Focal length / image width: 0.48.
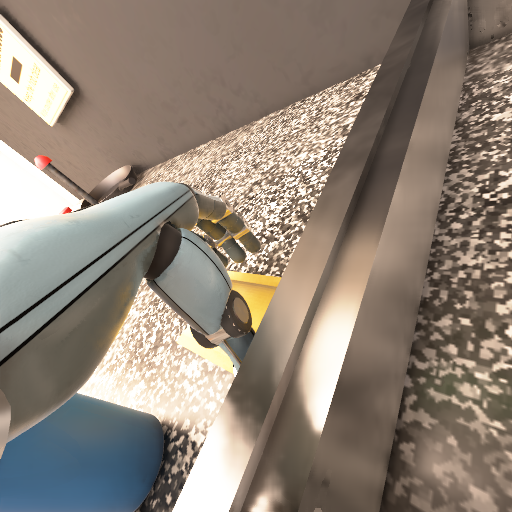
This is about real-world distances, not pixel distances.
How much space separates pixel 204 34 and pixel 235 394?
670 mm

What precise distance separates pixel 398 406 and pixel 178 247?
0.147 metres

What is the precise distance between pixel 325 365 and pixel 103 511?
20.5cm

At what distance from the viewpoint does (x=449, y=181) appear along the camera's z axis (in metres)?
0.219

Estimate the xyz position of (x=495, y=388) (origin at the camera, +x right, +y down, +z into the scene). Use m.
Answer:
(0.121, 0.067, 0.130)

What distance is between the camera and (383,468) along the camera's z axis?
5.05 inches

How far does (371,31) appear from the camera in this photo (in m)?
0.409

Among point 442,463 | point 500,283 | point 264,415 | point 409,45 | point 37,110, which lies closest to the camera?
point 264,415

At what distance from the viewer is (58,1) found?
612 mm

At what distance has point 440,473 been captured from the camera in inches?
4.83

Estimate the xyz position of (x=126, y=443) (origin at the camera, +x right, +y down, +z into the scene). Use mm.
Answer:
(-95, 137, 188)

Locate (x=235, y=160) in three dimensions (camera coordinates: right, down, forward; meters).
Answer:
(-0.044, -0.203, 0.547)

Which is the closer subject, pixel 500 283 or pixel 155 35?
pixel 500 283

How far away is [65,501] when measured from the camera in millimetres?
157

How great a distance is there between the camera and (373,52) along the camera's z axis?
1.410 ft

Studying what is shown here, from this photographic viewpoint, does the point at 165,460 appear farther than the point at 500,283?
Yes

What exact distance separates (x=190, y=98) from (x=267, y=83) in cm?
23.6

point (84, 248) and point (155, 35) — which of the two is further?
point (155, 35)

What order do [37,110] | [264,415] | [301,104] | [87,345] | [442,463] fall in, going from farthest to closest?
[37,110]
[301,104]
[442,463]
[264,415]
[87,345]

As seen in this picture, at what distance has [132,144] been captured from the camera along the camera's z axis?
971 mm

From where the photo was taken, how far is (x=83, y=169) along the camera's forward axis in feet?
4.498

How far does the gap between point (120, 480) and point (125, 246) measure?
0.646 feet

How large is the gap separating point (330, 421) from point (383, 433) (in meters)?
0.065
